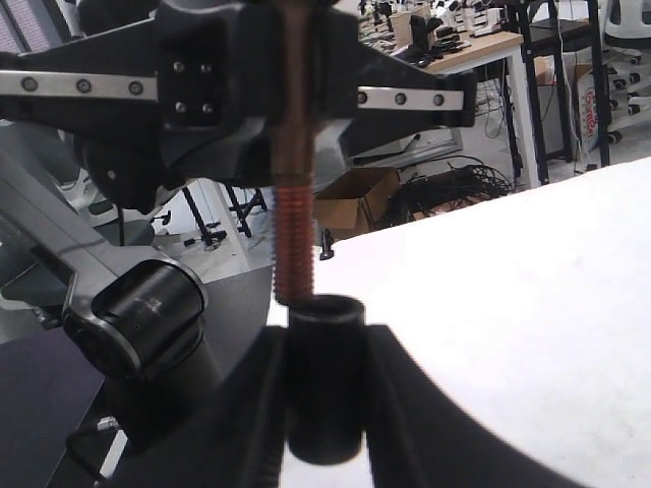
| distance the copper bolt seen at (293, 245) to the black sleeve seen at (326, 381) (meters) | 0.030 |
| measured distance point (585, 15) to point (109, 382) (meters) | 2.166 |
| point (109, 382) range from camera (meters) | 0.440 |
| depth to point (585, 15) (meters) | 1.968 |
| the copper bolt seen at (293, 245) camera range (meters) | 0.110 |
